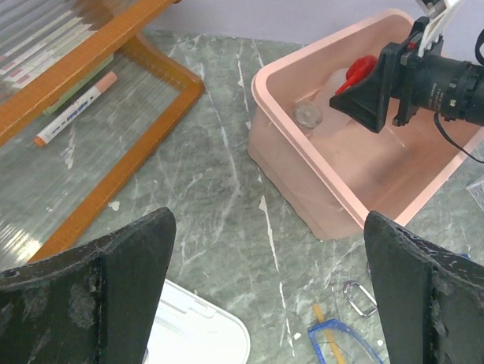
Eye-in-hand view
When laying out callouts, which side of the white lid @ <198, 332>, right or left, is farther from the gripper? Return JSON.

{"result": "left"}

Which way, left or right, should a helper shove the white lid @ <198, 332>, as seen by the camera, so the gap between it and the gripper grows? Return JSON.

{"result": "left"}

